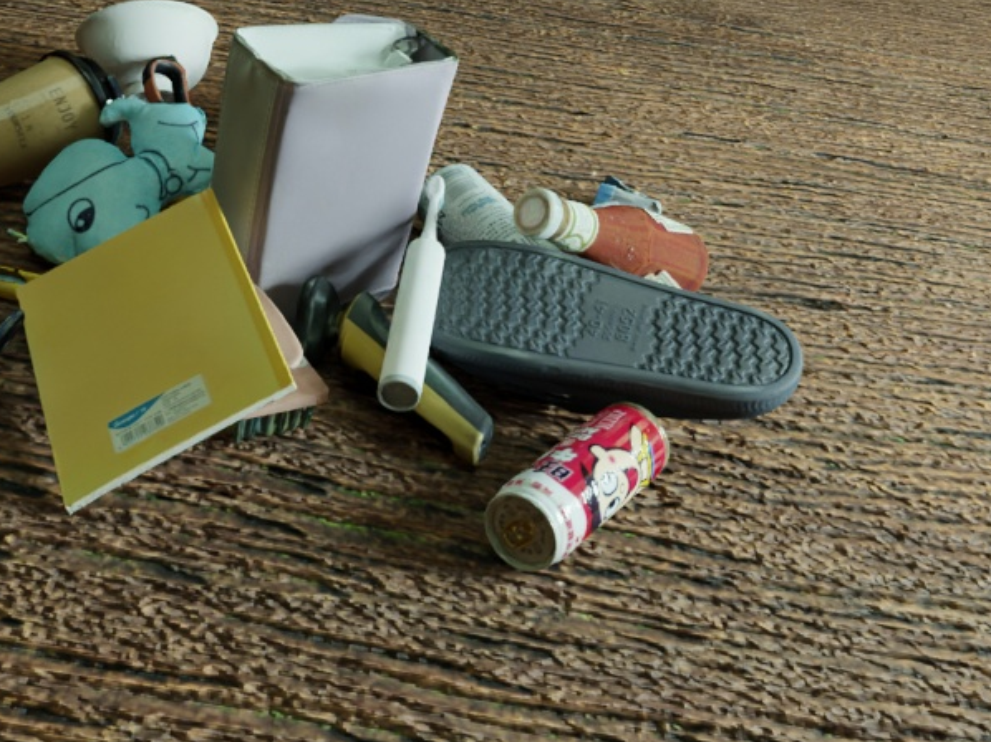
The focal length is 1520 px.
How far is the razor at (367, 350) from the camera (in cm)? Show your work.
Edges: (298, 298), (494, 427)
Physical size across the view ≈ 15.0 cm
Size in the image = √((494 - 298)² + (427 - 298)²) = 235 px
Distance from the camera = focal length × physical size / size in the image = 1520 × 15.0 / 235 = 97.0 cm
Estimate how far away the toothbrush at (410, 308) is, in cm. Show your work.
Edges: (438, 173), (395, 411)
Physical size across the view ≈ 15.8 cm
Size in the image = √((438 - 395)² + (411 - 173)²) = 242 px
Distance from the camera = focal length × physical size / size in the image = 1520 × 15.8 / 242 = 99.2 cm
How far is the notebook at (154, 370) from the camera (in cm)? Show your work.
Edges: (41, 403), (258, 289)
Physical size across the view ≈ 14.7 cm
Size in the image = √((258 - 41)² + (403 - 289)²) = 245 px
Distance from the camera = focal length × physical size / size in the image = 1520 × 14.7 / 245 = 91.2 cm
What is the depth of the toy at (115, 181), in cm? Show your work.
Edges: (25, 217), (206, 120)
Physical size across the view ≈ 14.5 cm
Size in the image = √((206 - 25)² + (217 - 120)²) = 205 px
Distance from the camera = focal length × physical size / size in the image = 1520 × 14.5 / 205 = 107.5 cm
